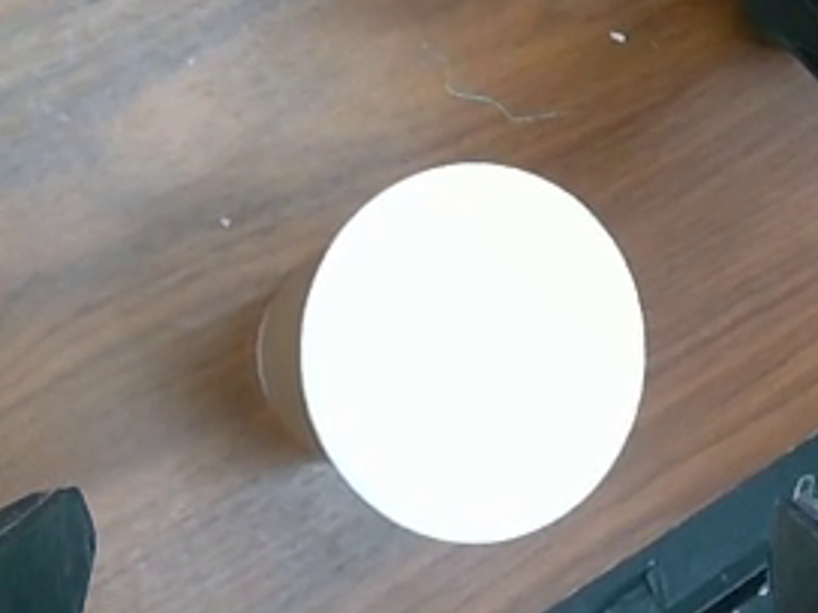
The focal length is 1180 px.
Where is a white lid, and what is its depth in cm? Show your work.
Position in the image: (473, 320)
Endpoints: (472, 166), (472, 542)
Span in the image = 542 - 166 = 376 px
True span ≈ 8.7 cm
Distance = focal length · true span / span in the image = 1180 · 8.7 / 376 = 27.3 cm
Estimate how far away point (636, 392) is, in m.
0.292
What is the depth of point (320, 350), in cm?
25.7
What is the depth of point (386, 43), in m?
0.366
